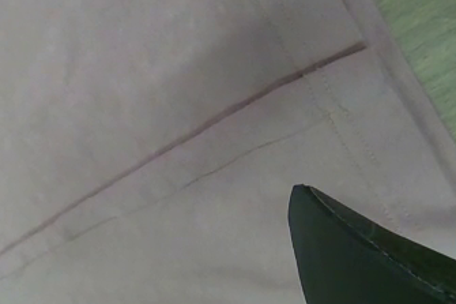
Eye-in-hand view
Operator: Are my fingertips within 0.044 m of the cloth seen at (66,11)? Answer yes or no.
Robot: No
